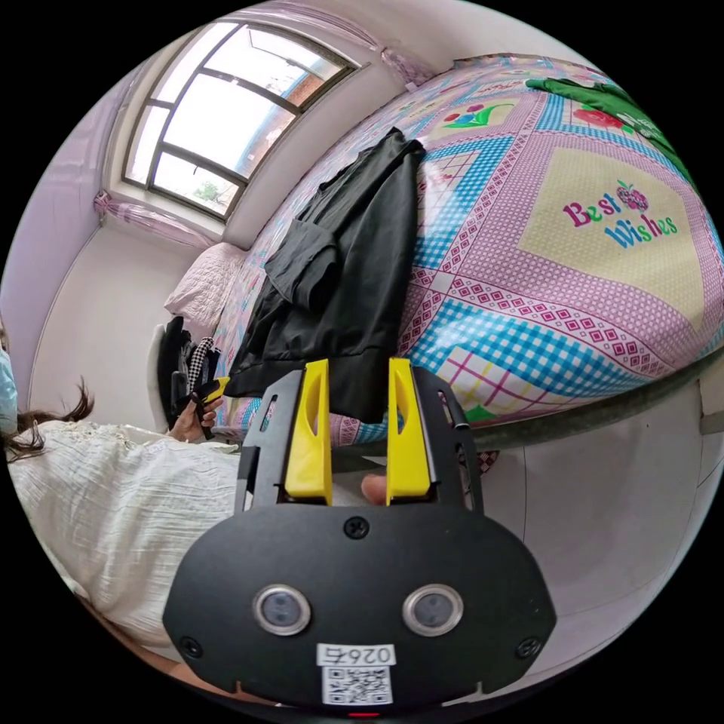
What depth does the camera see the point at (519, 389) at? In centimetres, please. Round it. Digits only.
12
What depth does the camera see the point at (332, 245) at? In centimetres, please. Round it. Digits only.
30
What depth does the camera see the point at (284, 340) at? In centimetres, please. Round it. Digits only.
35
